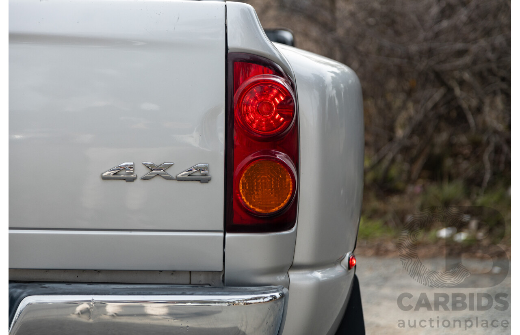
point (x=293, y=194) camera depth:
1.69 meters
range the chrome 4x4 badge at pixel (x=159, y=172) to the tail light assembly at pixel (x=260, y=146):
0.27 meters
viewer distance to the red brake light lens at pixel (x=265, y=105):
1.66 meters
the chrome 4x4 badge depth:
1.62 meters
distance camera to the tail light assembly:
1.67 meters
point (x=327, y=209) camera distance:
1.74 meters
